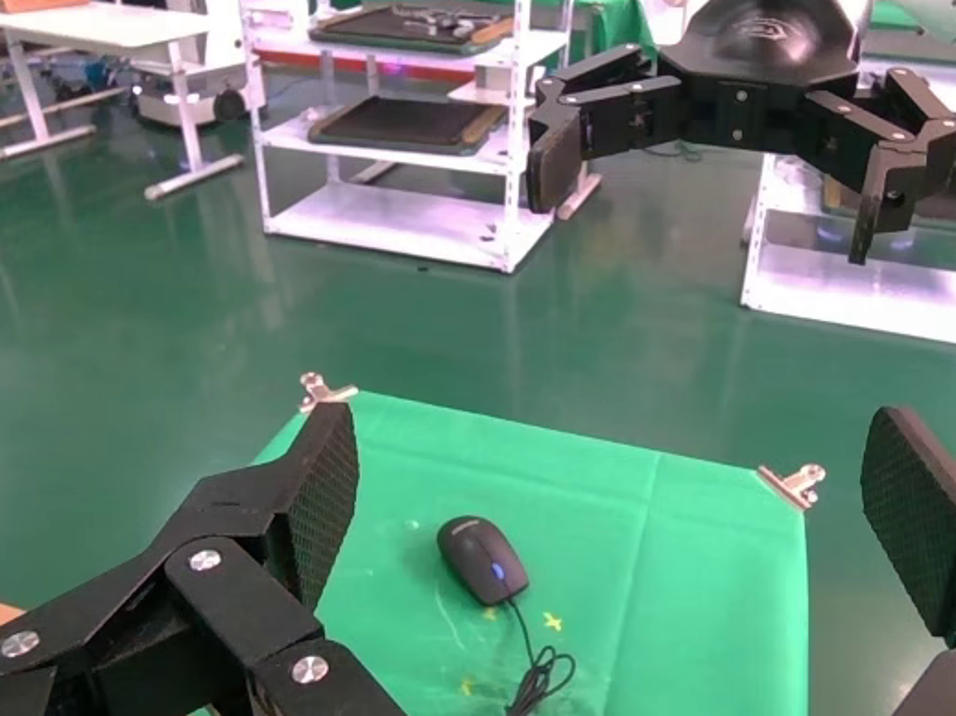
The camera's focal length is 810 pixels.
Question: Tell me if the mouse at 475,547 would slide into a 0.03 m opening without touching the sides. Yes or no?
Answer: no

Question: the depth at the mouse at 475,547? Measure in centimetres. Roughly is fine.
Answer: 69 cm

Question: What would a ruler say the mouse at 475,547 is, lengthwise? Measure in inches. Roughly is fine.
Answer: 3 in

